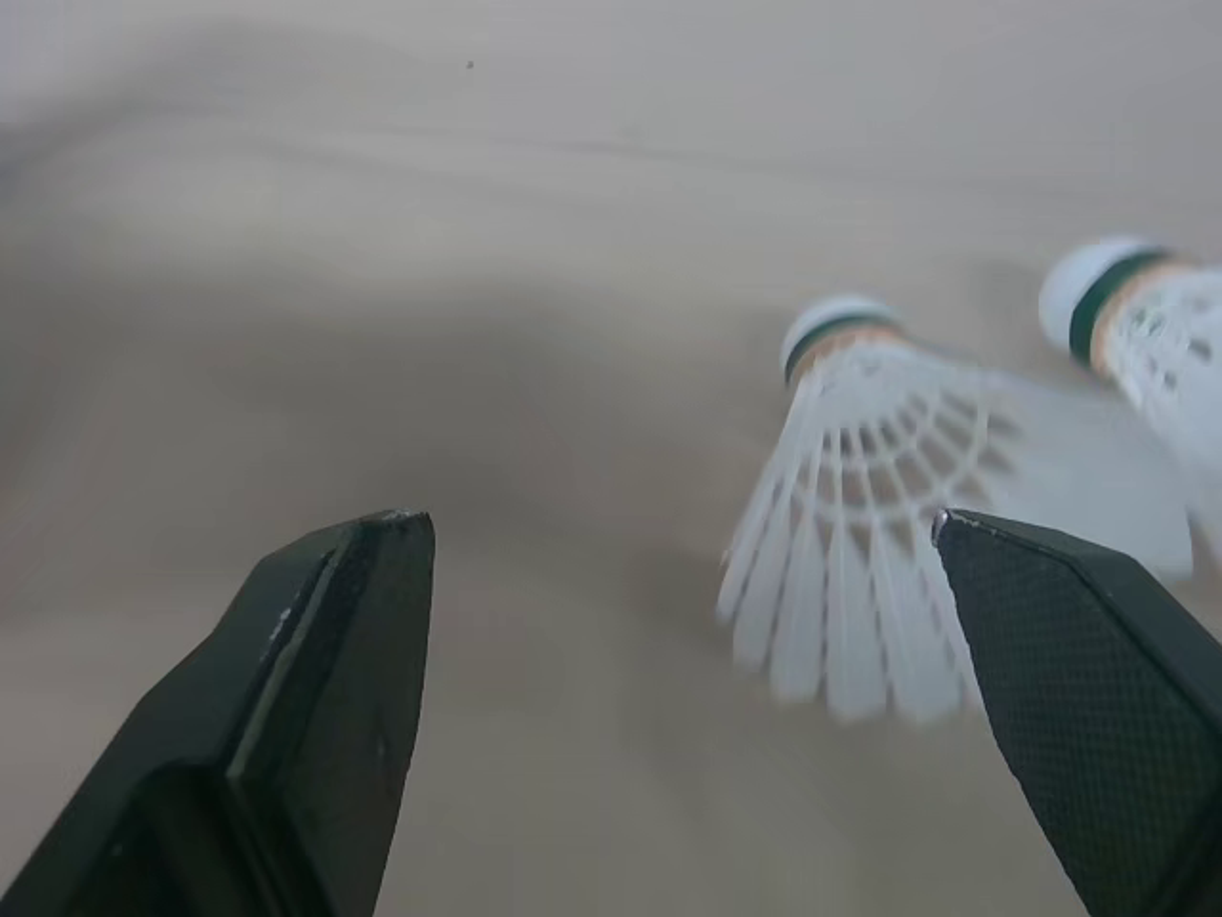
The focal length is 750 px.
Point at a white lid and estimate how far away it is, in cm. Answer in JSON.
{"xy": [1089, 262], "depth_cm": 15.9}
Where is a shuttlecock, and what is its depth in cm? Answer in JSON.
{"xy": [902, 430], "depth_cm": 14.3}
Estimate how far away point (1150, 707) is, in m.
0.06
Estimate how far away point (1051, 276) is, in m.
0.17
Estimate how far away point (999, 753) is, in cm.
9.6
